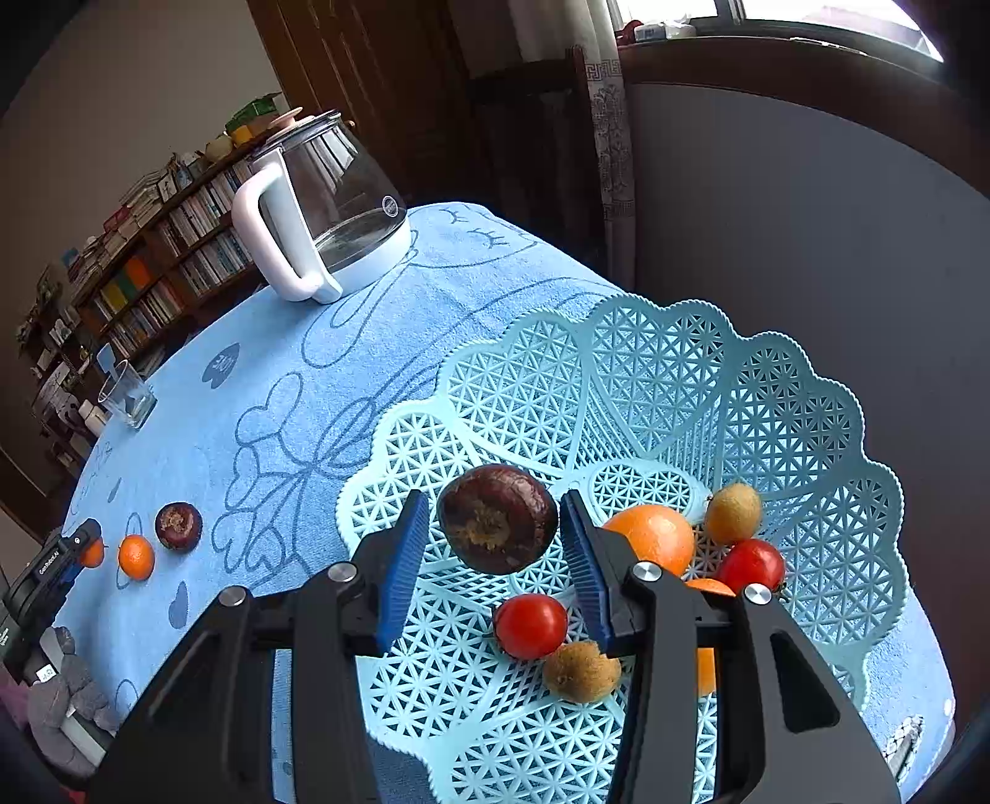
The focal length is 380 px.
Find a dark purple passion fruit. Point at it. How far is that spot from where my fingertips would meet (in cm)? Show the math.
Where the fingertips would meet: at (494, 509), depth ≈ 12.9 cm
Dark purple passion fruit: at (497, 518), depth ≈ 11.1 cm
Ahead = object depth - fingertip depth = 11.1 - 12.9 = -1.8 cm
Right of the fingertips ≈ 0.1 cm
Down from the fingertips ≈ -0.2 cm
Total distance = √(ahead² + right² + down²) = √((-1.8)² + 0.1² + (-0.2)²) = 1.8 cm
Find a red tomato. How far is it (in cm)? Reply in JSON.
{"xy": [531, 625], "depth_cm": 11.8}
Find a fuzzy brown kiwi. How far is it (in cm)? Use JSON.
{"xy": [582, 671], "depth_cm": 10.2}
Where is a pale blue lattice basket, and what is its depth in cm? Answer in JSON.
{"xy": [805, 396], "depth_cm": 12.2}
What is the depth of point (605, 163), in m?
0.793
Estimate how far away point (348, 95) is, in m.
1.172
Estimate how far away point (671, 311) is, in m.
0.159
